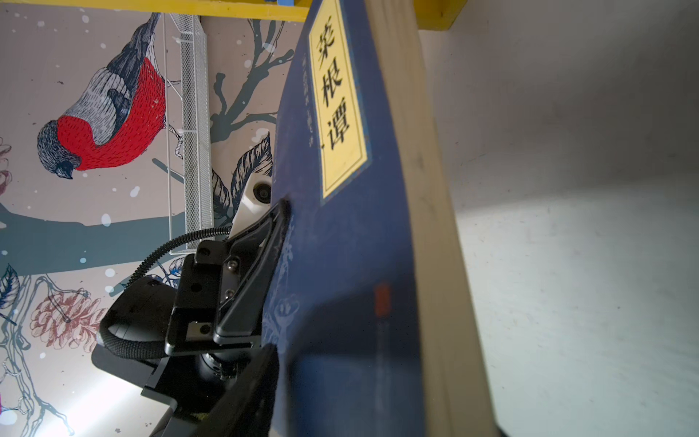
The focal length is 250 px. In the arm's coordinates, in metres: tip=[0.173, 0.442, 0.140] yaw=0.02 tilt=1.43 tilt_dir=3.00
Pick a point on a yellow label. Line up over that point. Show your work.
Yellow label: pixel (340, 131)
Going straight down, the gripper lands at: (609, 318)
Error right in the picture: about -0.022 m
Error up in the picture: about 0.076 m
Picture right, in the arm's axes = (cos(yaw), sin(yaw)) = (cos(0.02), sin(0.02)) = (1.000, 0.020)
Picture up, in the arm's axes = (-sin(yaw), cos(yaw)) = (-0.020, 1.000)
Move = error right * picture right + error up * picture up = -0.022 * (1.000, 0.020) + 0.076 * (-0.020, 1.000) = (-0.024, 0.076) m
Goal = tip + move = (0.173, 0.442) + (-0.024, 0.076) = (0.149, 0.518) m
Length of the move = sqrt((-0.024)^2 + 0.076^2) = 0.080 m
Lined up already (within 0.02 m)? 0.080 >= 0.02, so no
